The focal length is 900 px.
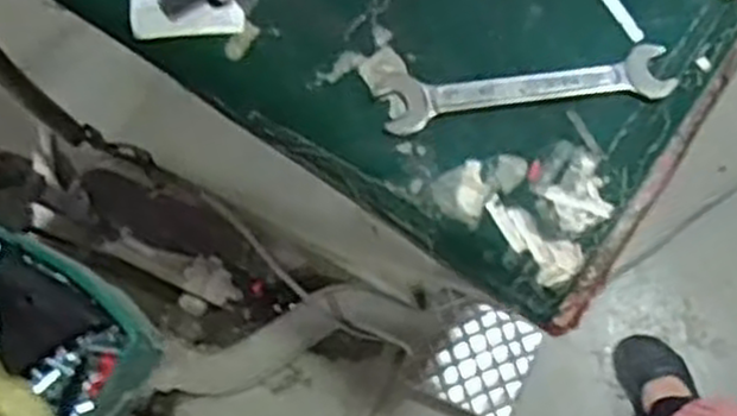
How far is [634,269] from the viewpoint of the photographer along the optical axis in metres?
1.28

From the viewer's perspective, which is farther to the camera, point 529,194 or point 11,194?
point 11,194

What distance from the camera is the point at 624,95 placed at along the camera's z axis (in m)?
0.52

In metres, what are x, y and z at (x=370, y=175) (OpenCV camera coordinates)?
(0.002, -0.019, 0.529)

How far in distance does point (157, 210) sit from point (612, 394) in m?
0.69

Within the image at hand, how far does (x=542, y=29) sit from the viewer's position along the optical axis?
53.6 centimetres

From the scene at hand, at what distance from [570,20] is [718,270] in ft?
2.86

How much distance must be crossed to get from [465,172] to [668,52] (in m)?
0.14

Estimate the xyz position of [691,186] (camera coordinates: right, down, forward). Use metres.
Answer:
(0.486, -0.032, 1.300)

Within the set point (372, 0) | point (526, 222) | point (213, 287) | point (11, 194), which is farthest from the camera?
point (213, 287)

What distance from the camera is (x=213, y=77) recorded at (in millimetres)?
563

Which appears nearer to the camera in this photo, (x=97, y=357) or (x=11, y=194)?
(x=97, y=357)

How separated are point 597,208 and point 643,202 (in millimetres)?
29

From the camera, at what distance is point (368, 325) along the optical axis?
1187mm

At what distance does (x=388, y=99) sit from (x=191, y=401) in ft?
2.66

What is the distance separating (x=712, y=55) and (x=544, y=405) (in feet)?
2.73

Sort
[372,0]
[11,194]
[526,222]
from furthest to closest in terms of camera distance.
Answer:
[11,194] → [372,0] → [526,222]

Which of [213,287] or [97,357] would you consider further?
[213,287]

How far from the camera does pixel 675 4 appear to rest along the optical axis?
530mm

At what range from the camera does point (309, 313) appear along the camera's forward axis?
1.22 metres

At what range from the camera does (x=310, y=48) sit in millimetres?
556

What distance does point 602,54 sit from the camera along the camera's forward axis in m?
0.53

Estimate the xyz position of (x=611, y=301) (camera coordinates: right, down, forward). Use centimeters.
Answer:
(35.5, 13.7, 128.2)
